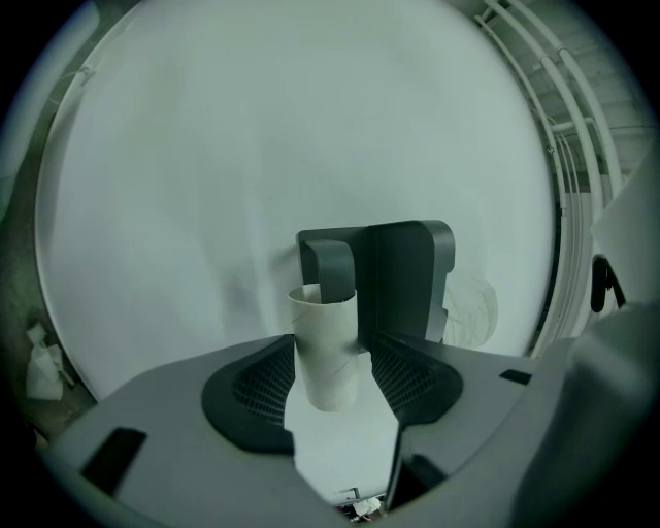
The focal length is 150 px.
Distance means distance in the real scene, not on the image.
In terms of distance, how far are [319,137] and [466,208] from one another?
25.6 centimetres

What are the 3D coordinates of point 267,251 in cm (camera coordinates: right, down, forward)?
(-6.1, -1.1, 14.2)

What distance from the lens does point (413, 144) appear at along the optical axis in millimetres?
162

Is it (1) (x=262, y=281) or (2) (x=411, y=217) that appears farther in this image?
(2) (x=411, y=217)

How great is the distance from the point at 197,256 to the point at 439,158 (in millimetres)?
330

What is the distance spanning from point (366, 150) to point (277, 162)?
0.097 meters

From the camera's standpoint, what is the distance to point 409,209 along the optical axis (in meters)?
0.177

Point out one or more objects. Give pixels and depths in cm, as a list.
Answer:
- bare cardboard tube [326,351]: 7.6 cm

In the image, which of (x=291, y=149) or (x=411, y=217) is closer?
(x=291, y=149)

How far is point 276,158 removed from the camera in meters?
0.128

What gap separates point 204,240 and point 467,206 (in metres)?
0.372

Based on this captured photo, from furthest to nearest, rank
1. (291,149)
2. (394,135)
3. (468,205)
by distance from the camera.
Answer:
(468,205) > (394,135) > (291,149)

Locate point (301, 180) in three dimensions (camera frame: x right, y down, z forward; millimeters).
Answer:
(-29, -79, 139)

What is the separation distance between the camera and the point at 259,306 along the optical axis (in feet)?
0.486

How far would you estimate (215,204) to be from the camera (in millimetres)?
121

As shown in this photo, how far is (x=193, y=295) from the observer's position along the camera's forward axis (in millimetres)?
127

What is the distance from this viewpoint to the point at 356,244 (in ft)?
0.487

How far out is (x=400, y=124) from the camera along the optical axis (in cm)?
15.3
